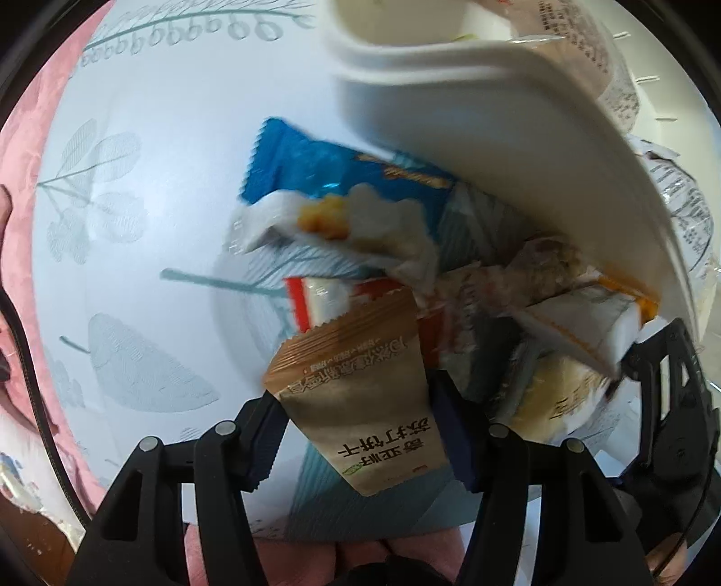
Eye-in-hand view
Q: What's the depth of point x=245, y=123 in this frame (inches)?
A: Around 3.0 inches
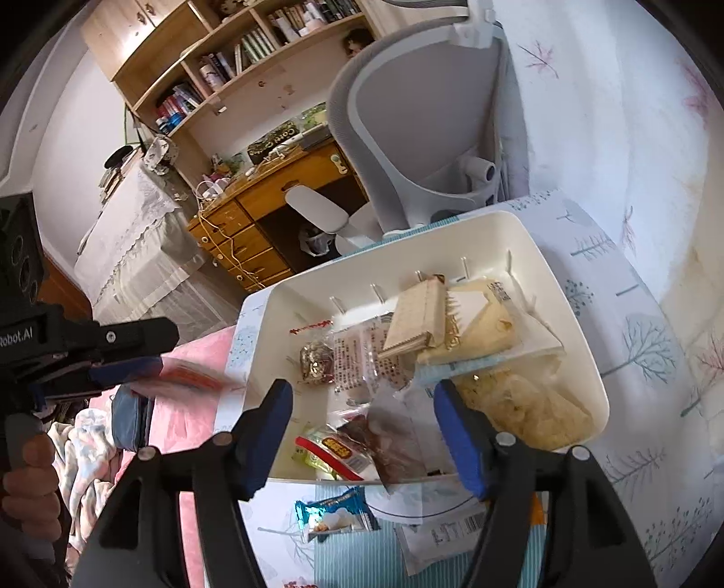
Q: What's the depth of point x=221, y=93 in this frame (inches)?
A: Around 39.4 inches
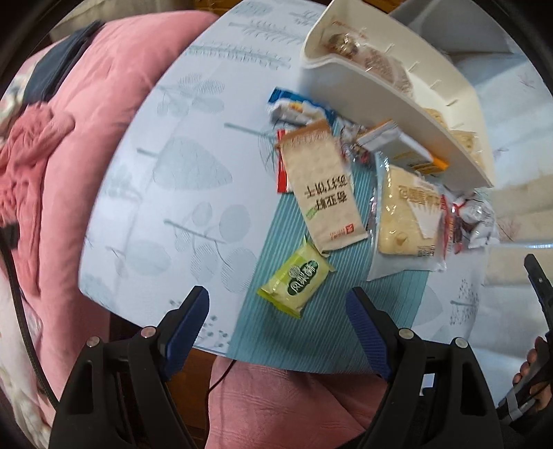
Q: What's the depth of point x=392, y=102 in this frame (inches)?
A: Around 6.4 inches
